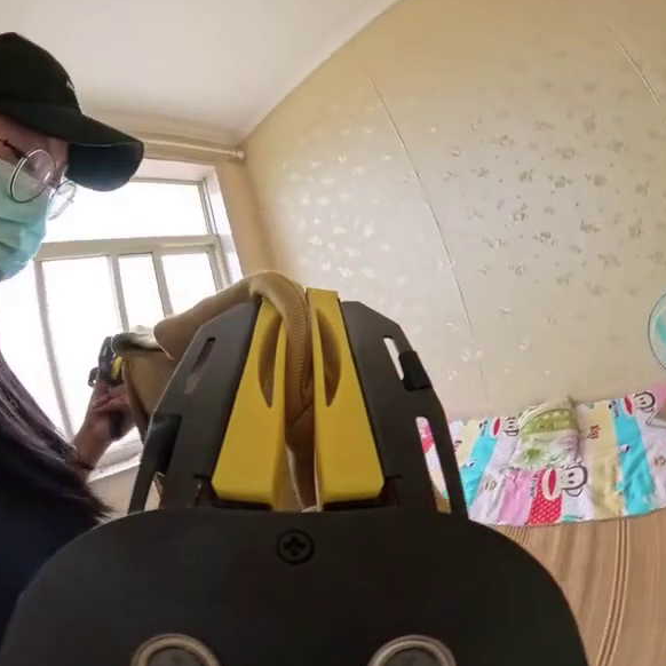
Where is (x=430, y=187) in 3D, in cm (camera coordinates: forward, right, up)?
(177.4, 61.2, 86.0)

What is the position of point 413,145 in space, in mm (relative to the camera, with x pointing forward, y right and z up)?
(1768, 535, 1146)

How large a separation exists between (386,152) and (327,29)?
112.2cm

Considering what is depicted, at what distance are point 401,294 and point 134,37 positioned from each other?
2.47 m

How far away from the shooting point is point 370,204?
2051 millimetres

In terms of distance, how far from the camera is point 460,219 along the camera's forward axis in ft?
5.63

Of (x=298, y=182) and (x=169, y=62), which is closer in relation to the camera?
(x=169, y=62)

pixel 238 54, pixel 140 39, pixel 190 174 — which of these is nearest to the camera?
pixel 140 39

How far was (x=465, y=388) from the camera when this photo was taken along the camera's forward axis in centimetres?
190.2

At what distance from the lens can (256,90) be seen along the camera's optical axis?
84.42 inches

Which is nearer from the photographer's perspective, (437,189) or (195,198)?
(437,189)

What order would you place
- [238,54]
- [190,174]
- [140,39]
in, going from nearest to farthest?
[140,39]
[238,54]
[190,174]

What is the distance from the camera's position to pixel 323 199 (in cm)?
227.3

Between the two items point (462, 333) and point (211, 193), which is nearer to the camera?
point (462, 333)

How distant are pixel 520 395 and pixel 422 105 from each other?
182.3cm

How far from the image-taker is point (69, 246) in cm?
169.3

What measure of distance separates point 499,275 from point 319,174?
147.3cm

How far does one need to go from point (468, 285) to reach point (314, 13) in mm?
2135

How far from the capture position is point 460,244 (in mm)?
1755

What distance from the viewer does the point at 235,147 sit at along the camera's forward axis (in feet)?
8.69

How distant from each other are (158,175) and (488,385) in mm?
2952

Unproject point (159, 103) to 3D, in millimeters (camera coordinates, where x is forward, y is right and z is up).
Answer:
(1859, -1333, 1791)

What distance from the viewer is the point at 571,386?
4.906 feet
